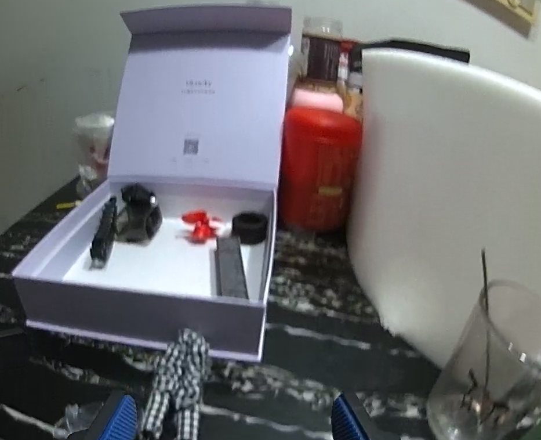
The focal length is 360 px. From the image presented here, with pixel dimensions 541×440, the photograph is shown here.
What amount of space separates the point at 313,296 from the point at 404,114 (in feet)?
0.655

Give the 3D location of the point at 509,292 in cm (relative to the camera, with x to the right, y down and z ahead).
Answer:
(17.6, 4.1, 21.5)

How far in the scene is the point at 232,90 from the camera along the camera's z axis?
444mm

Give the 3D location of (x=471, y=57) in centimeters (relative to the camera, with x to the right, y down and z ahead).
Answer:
(36.5, -31.6, 53.2)

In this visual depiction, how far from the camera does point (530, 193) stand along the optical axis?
0.202 meters

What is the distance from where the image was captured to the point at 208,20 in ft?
1.404

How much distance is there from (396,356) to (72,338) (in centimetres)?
29.1

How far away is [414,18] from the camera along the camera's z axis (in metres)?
0.521

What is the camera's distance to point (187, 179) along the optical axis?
44.2 cm

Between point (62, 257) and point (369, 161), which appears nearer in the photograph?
point (62, 257)

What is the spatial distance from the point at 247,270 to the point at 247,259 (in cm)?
2.1

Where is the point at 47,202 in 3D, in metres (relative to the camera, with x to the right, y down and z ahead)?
(-0.363, -0.047, 0.511)

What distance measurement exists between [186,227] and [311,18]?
35.2cm

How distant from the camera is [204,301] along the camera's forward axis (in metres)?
0.247

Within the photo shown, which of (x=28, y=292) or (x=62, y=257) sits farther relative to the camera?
(x=62, y=257)

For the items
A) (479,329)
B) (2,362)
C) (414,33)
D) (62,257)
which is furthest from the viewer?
(414,33)

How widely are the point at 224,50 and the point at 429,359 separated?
0.439m

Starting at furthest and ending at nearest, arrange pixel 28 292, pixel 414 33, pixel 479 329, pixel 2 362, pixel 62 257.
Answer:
pixel 414 33, pixel 62 257, pixel 28 292, pixel 479 329, pixel 2 362

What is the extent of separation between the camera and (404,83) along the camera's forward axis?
0.295 m

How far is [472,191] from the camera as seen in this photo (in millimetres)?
240

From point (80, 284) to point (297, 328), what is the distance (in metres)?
0.190

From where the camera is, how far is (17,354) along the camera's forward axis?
0.114m

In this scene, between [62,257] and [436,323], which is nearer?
[436,323]
